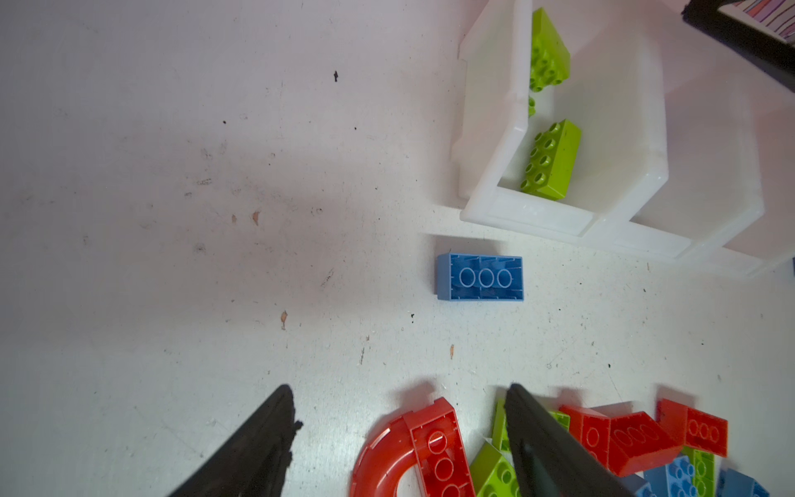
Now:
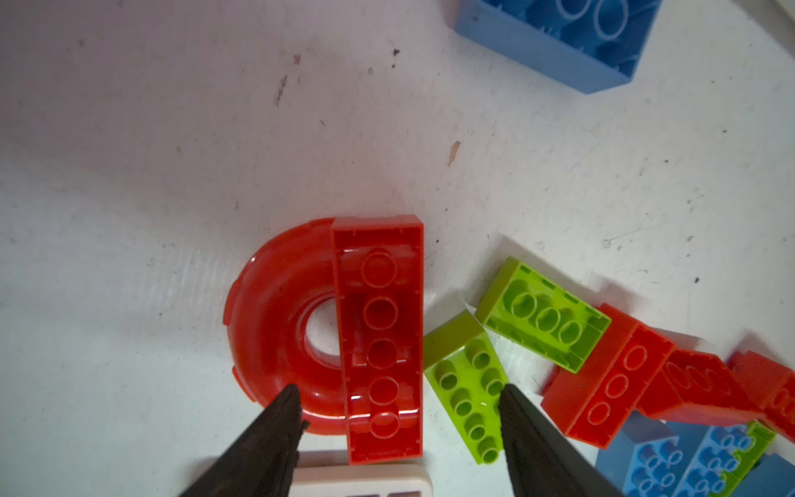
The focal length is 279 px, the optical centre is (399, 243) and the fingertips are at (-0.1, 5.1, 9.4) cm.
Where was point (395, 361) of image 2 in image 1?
[458, 496]
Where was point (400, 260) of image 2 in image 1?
[447, 432]
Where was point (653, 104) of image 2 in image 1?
[540, 286]
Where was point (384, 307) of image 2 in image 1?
[445, 464]
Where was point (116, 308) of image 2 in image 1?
out of view
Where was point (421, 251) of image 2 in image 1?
[456, 421]
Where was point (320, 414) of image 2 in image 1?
out of view
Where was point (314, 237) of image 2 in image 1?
[394, 433]
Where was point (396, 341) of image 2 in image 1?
[456, 484]
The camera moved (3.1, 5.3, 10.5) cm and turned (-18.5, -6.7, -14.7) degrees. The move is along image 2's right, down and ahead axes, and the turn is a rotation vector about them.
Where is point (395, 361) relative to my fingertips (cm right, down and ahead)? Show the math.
Same point in image 1: (458, 496)
Lens distortion: small, but non-square pixels can throw off triangulation
Estimated depth ~ 10.9 cm
Right of the camera ~ -0.2 cm
Down from the camera ~ 4.3 cm
Offset = (right, down, depth) - fingertips = (-0.2, 4.3, 10.9) - (-0.1, 5.1, 9.4) = (-0.1, -0.8, 1.5) cm
Is that point where the fingertips would close? no
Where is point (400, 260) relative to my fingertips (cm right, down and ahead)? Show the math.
Same point in image 1: (447, 432)
Lens distortion: small, but non-square pixels can throw off triangulation
Estimated depth ~ 10.1 cm
Right of the camera = (x - centre x) * depth / focal length = (400 - 399) * 10.1 / 279 = 0.0 cm
Down from the camera = (y - centre y) * depth / focal length = (260 - 243) * 10.1 / 279 = 0.6 cm
Offset = (right, down, depth) - fingertips = (0.0, 0.6, 10.1) - (-0.1, 5.1, 9.4) = (0.1, -4.5, 0.7) cm
Is that point where the fingertips would close? no
